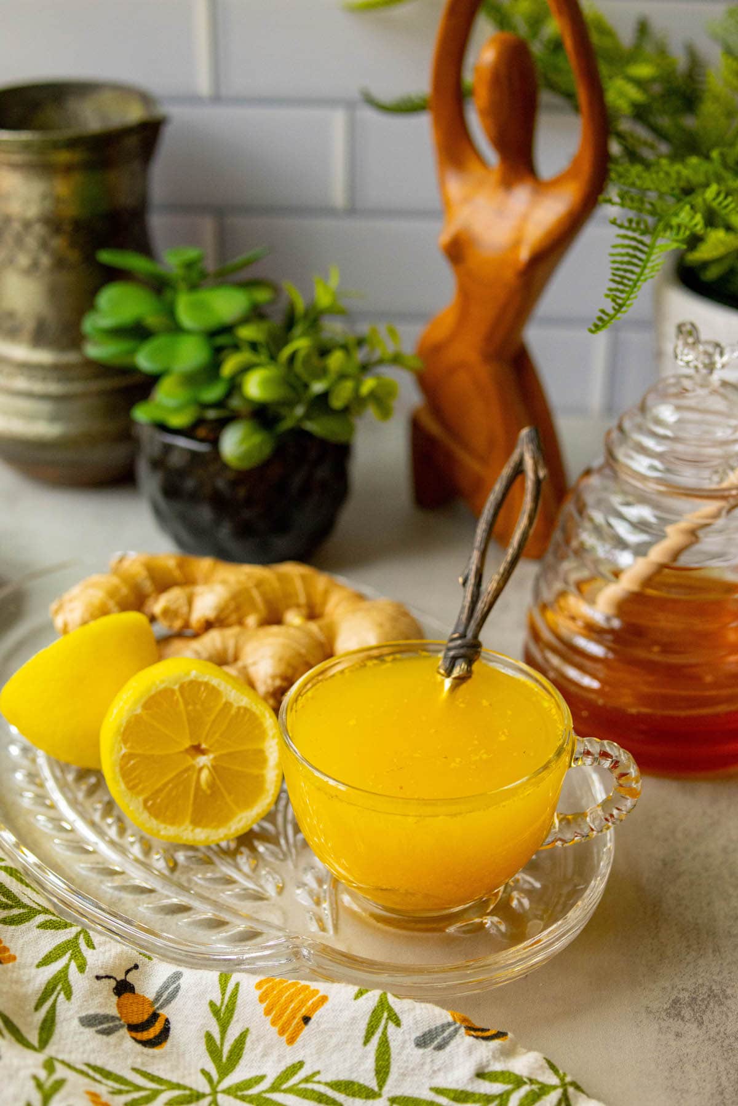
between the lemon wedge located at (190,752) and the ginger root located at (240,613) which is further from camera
ginger root
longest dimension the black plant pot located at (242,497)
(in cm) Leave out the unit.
8.2
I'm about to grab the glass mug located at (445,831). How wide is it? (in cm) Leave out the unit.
8.1
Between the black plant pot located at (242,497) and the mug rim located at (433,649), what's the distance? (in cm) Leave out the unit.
15.2
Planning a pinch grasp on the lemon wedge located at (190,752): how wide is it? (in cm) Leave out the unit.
5.9
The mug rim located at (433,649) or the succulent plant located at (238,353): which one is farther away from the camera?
succulent plant
